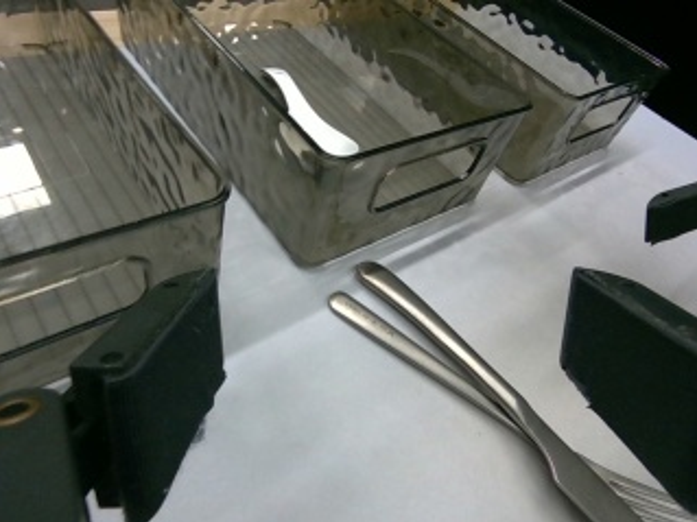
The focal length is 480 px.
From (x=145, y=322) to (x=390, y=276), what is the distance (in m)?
0.193

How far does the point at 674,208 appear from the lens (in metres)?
0.220

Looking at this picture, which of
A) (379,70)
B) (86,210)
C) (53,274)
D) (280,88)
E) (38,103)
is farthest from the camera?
(379,70)

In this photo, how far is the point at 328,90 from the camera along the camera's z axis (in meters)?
0.376

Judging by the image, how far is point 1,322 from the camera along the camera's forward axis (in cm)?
19.9

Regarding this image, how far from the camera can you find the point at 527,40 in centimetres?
46.2

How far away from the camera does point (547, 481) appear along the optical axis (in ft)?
0.697

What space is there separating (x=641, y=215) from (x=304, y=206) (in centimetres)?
29.4

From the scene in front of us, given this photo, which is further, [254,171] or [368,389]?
[254,171]

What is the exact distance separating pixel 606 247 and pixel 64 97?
0.377m

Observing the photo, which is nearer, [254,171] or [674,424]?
[674,424]

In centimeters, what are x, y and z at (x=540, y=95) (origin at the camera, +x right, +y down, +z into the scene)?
(12.7, -11.0, 31.1)

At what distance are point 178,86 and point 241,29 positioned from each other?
136 mm

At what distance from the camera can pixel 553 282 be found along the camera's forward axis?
298 millimetres

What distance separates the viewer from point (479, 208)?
12.92 inches

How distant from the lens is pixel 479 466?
0.687 feet

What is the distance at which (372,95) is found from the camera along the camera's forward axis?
0.382 meters

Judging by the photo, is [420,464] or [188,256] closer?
[188,256]

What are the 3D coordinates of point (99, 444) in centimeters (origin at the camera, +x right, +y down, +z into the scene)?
(-3.5, 2.6, 6.6)

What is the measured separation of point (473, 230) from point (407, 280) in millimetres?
71

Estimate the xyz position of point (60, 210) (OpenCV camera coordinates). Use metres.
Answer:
(-0.147, -0.026, 0.244)

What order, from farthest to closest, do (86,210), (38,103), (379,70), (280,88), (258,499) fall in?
(379,70)
(280,88)
(38,103)
(86,210)
(258,499)

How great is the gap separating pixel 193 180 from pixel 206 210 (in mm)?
36
